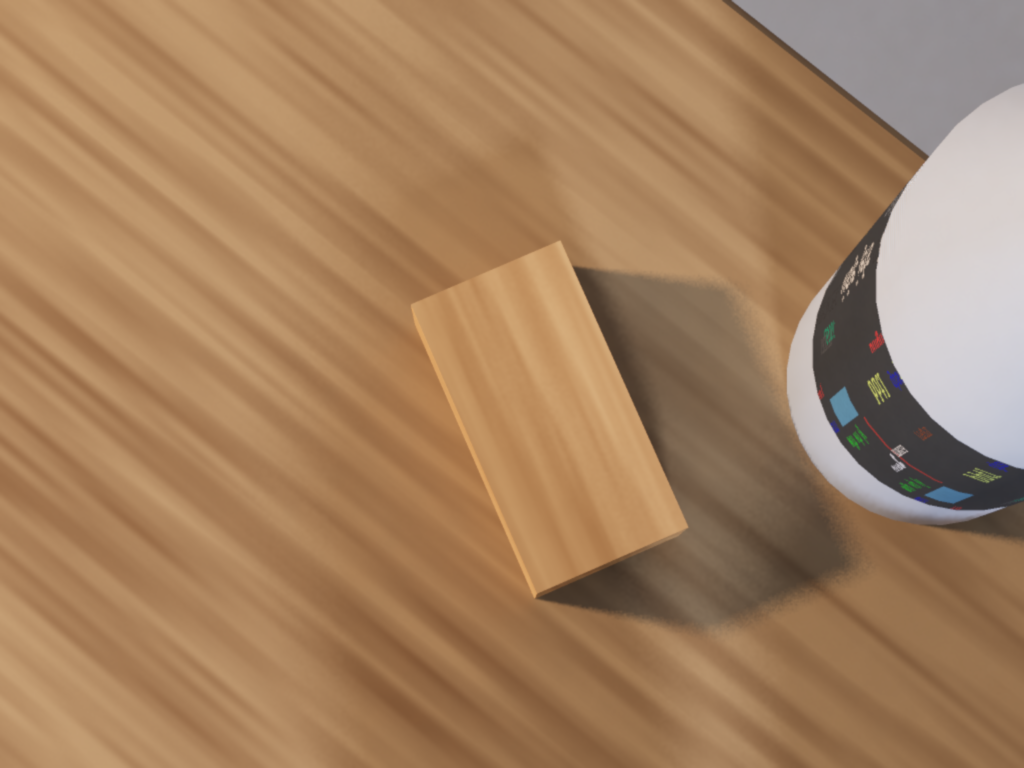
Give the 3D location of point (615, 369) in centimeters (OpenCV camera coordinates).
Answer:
(2.1, -0.3, 46.1)

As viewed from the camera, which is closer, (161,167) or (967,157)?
(967,157)

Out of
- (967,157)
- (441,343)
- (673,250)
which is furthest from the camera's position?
(673,250)

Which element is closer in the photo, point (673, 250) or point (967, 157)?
point (967, 157)

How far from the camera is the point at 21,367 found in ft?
1.60

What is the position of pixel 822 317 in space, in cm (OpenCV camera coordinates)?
(5.9, -1.3, 43.8)

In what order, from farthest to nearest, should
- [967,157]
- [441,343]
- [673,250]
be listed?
[673,250], [441,343], [967,157]

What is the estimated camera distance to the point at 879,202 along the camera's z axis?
49.2cm

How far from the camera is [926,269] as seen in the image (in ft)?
1.13

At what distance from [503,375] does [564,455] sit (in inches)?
0.79

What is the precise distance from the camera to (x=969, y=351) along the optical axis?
13.34 inches

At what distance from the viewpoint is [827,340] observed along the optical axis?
1.402ft

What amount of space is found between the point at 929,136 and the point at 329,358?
959 mm

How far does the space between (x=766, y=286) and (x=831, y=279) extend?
1.47 inches

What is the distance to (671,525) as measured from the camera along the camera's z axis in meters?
0.46

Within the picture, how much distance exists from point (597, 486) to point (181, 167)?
4.53 inches

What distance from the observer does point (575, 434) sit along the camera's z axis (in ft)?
1.51

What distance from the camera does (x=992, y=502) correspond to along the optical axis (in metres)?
0.42

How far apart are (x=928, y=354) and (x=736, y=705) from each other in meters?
0.15

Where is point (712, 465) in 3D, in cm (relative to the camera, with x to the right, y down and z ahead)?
(4.2, 1.7, 48.5)

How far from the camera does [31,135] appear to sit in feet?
1.62

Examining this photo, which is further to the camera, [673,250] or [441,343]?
[673,250]
